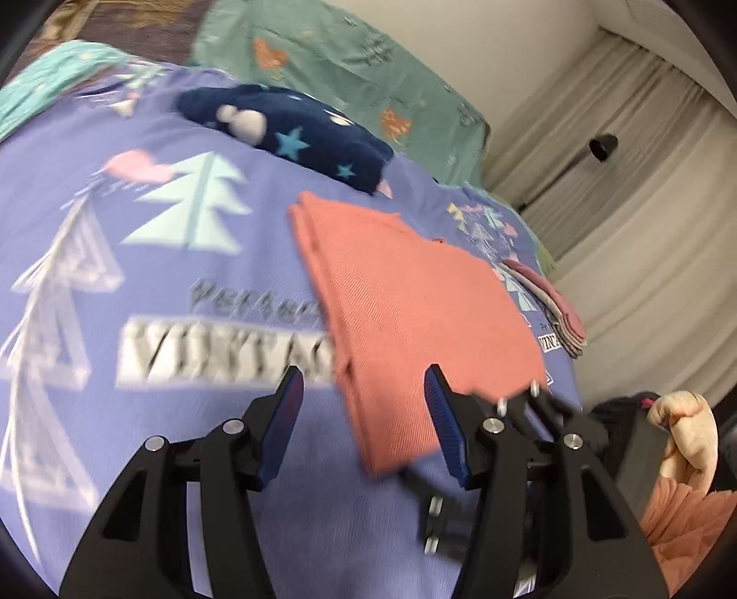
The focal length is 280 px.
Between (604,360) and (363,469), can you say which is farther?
(604,360)

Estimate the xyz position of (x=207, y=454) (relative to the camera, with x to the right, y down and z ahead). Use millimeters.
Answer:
(-43, 42, 60)

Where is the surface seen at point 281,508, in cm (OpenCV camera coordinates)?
(-4.0, 10.0, 10.5)

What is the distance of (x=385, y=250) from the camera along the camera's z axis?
30.8 centimetres

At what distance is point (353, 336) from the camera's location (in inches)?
7.90

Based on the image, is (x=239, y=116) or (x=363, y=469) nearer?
(x=363, y=469)

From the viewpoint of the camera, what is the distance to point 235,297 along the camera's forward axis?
6.48 inches

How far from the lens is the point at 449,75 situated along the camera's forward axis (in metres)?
1.053

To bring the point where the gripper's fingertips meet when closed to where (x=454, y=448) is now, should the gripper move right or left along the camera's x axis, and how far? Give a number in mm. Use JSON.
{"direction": "right", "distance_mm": 27}

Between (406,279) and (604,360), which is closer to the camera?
(406,279)

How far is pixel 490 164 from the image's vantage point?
1514mm

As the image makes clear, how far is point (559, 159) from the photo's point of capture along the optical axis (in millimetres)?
1171

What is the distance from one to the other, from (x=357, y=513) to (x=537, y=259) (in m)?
1.211

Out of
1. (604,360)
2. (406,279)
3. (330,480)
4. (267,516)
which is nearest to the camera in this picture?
(267,516)

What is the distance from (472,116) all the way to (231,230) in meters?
1.443

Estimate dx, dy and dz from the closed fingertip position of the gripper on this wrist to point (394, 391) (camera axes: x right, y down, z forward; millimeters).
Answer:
(21, 29, 62)

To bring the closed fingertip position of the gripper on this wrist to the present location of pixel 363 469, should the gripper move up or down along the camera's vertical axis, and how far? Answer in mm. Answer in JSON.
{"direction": "down", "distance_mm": 64}

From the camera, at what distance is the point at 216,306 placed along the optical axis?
15.2 cm

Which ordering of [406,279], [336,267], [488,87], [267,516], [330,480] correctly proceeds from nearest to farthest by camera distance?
1. [267,516]
2. [330,480]
3. [336,267]
4. [406,279]
5. [488,87]

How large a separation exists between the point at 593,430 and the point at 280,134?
19.36 inches

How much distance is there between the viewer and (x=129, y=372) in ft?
0.327

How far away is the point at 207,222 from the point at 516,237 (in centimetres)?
104.6

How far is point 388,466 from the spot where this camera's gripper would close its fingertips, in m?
0.071

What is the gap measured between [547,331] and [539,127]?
1461mm

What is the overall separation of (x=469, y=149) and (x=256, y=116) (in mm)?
1185

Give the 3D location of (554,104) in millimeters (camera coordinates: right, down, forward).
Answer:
(1149, -1190, 1119)

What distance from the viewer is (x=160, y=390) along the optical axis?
0.346 feet
